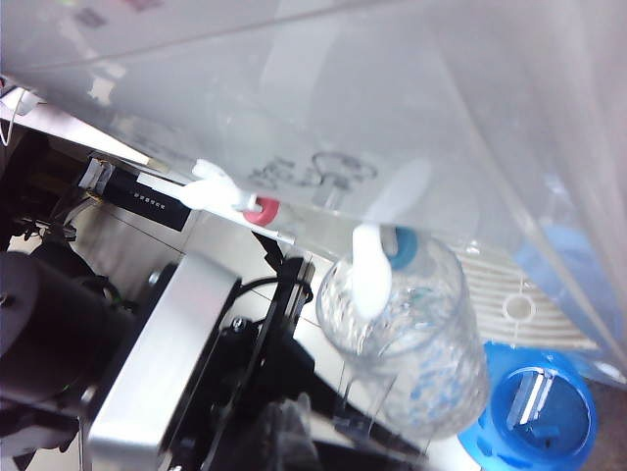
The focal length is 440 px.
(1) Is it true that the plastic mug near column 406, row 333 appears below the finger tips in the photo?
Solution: No.
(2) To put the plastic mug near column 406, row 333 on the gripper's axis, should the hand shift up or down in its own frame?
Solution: Down.
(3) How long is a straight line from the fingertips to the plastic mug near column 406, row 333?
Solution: 119 mm.
